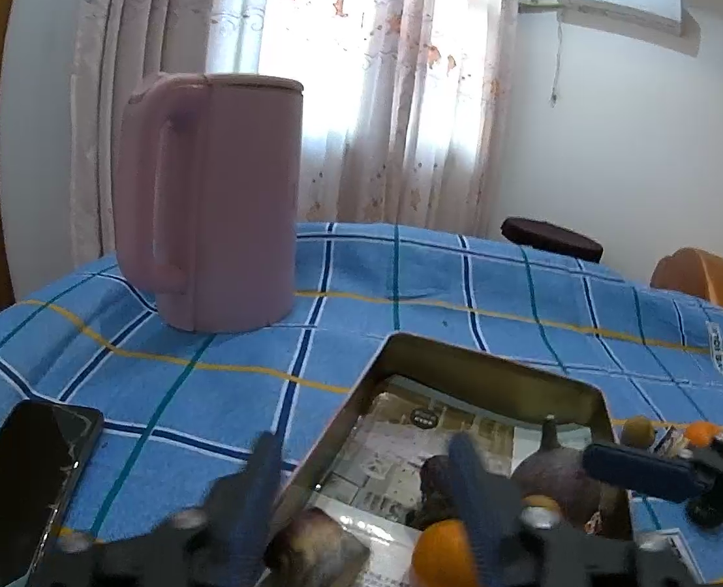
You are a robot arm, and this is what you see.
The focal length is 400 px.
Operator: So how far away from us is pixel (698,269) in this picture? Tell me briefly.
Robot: Pixel (698,269) appears at a camera distance of 1.178m.
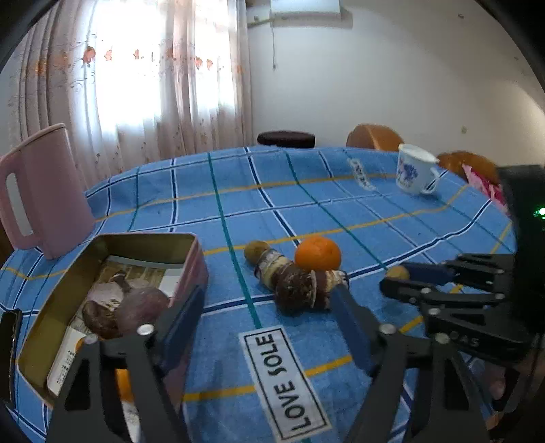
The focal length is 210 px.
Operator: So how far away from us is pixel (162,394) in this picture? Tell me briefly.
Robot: Pixel (162,394) appears at a camera distance of 0.043m.
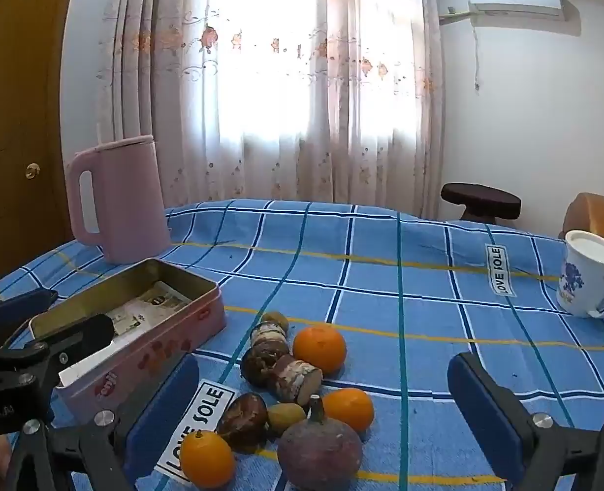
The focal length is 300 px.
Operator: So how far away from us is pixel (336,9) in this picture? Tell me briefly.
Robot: Pixel (336,9) appears at a camera distance of 1.247m.
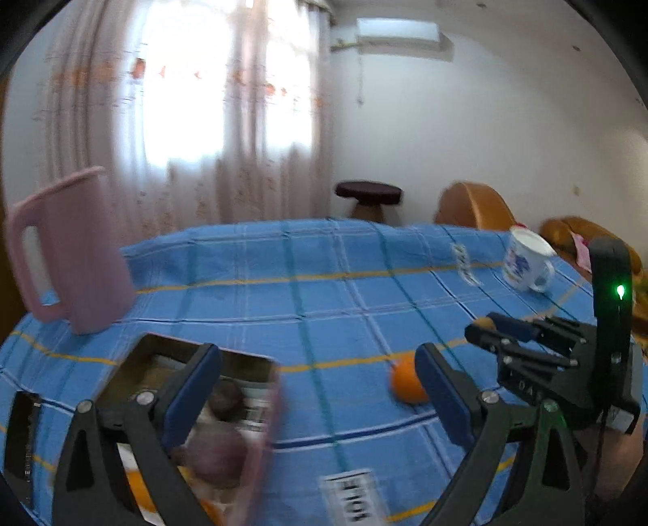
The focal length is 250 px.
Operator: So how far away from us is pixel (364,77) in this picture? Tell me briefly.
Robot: Pixel (364,77) appears at a camera distance of 1.855m.
